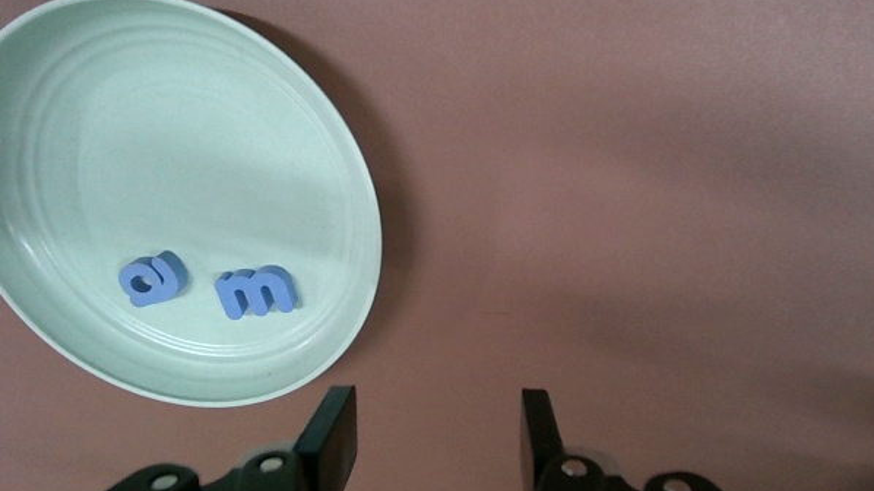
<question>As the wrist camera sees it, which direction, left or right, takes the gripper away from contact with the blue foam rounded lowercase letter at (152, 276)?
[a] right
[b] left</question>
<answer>[a] right</answer>
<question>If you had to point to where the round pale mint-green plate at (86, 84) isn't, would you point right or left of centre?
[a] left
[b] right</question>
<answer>[b] right</answer>
